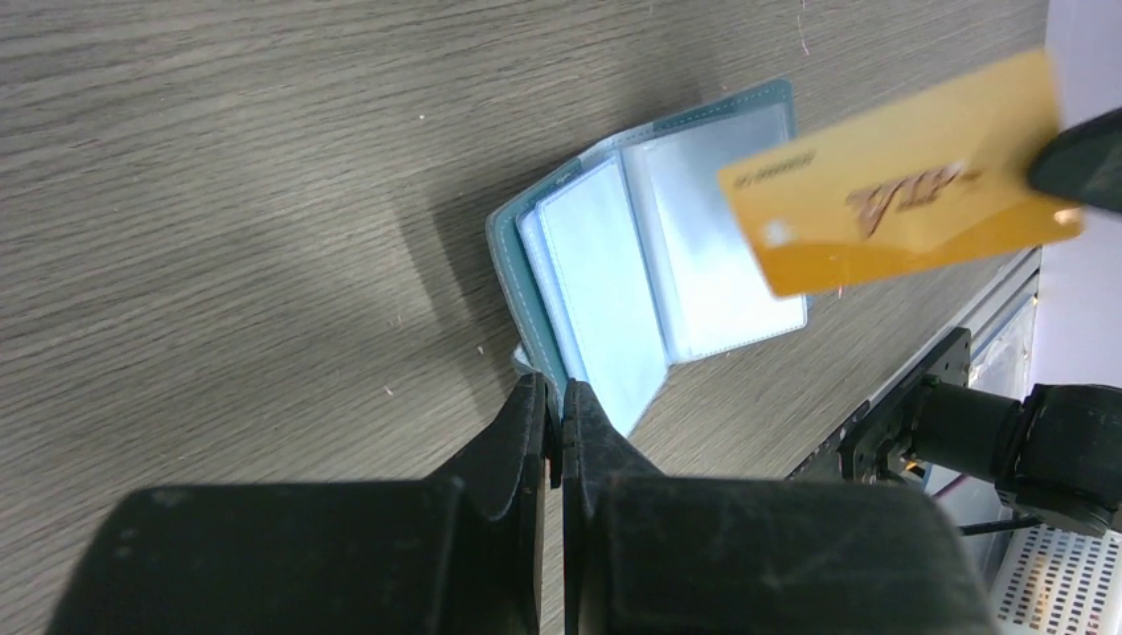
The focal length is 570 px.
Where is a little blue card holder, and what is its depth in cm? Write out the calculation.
Location: (637, 290)
Endpoints: (601, 141), (728, 349)
Apparent size = √((728 - 601)² + (349 - 141)²) = 244 px
True size ≈ 10.2 cm
Depth = focal length · true size / apparent size = 570 · 10.2 / 244 = 23.8 cm
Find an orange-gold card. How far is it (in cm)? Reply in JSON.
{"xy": [893, 195], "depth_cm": 16.6}
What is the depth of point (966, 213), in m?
0.160
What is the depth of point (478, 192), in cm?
19.0
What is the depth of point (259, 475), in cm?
16.3
